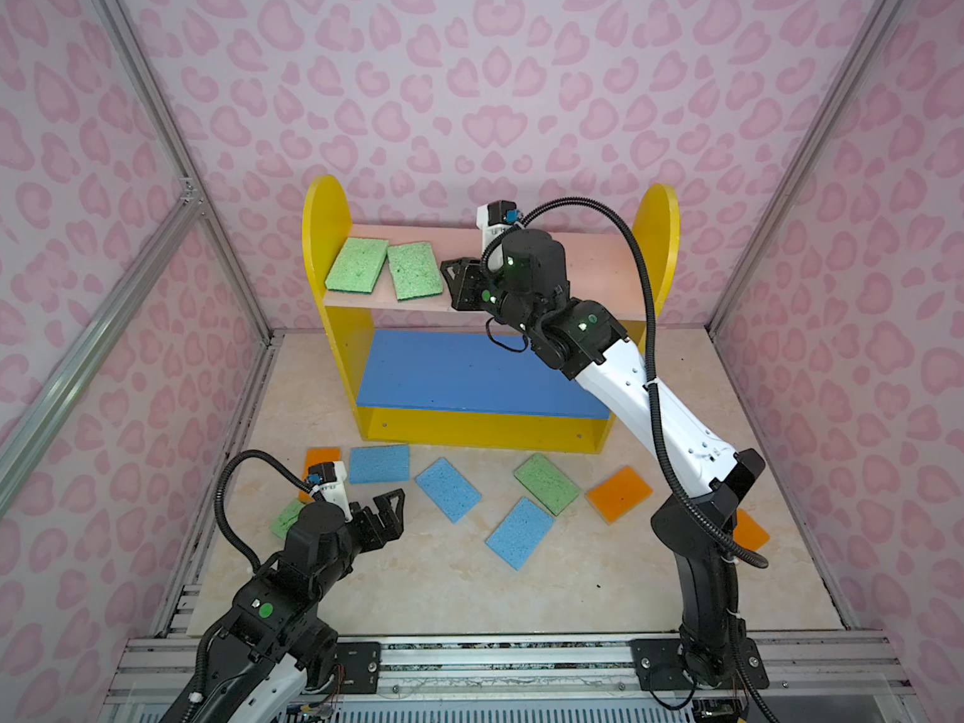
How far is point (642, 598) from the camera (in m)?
0.82
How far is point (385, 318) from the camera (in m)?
1.25
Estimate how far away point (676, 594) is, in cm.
82.2
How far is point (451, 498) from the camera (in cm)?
92.2
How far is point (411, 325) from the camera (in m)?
1.26
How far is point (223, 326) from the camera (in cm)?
108.6
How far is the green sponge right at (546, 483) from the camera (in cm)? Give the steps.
Actual size ~ 12.2 cm
Endpoints: (524, 461), (569, 505)
Size in the image = sqrt((569 - 524)**2 + (505 - 461)**2) = 63 px
Focal length ~ 470 px
Depth = focal length * actual size / size in the image = 470 * 12.2 / 63 = 91.0 cm
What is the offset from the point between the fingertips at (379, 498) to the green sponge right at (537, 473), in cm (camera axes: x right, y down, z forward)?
28.8, -0.5, 16.6
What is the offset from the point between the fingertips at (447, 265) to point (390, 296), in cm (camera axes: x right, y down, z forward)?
-8.7, 4.5, 0.2
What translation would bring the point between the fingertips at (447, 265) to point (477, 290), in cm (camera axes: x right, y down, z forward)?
4.3, 5.2, -8.8
